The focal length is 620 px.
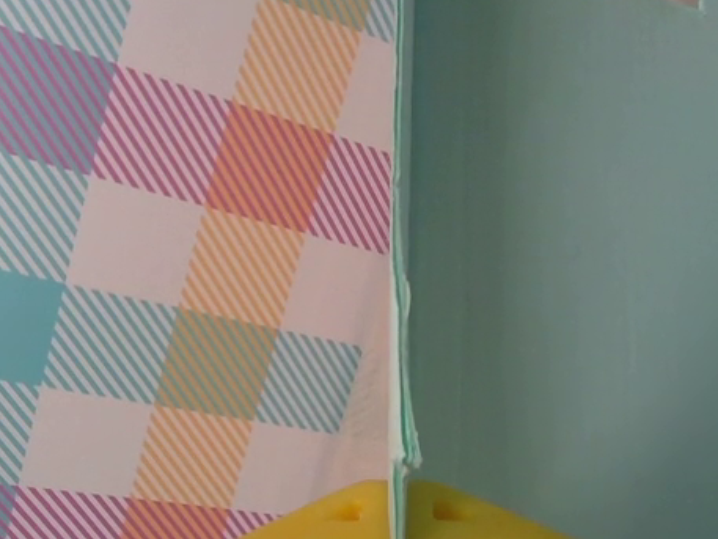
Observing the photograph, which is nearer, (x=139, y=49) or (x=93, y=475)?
(x=139, y=49)

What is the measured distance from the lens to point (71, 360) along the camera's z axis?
0.511 m

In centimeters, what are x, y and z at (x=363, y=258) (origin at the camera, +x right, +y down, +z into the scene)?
(0.5, -1.0, 55.5)

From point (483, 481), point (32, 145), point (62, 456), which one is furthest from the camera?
point (62, 456)

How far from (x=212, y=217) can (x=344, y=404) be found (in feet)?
0.681

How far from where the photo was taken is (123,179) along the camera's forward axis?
1.631 ft

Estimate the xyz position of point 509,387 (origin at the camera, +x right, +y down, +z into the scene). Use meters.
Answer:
(0.029, 0.023, 0.116)

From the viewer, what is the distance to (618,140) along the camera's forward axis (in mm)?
129

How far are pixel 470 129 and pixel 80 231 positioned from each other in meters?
0.444

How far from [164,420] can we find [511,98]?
1.600 ft

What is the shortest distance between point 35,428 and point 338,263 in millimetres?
284

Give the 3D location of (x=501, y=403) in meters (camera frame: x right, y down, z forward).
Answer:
(0.027, 0.025, 0.115)

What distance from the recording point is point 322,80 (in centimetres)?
52.0

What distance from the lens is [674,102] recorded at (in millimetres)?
134

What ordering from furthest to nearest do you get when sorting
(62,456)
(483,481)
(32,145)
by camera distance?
(62,456), (32,145), (483,481)

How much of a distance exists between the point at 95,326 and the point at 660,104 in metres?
0.478

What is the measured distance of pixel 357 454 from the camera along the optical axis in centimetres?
51.4

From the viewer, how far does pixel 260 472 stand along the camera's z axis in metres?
0.568

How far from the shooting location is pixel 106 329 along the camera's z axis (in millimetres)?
513

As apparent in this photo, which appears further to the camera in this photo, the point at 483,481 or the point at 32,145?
the point at 32,145

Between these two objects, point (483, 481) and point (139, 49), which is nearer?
point (483, 481)

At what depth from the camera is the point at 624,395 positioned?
4.83 inches

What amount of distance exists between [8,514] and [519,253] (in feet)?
1.817
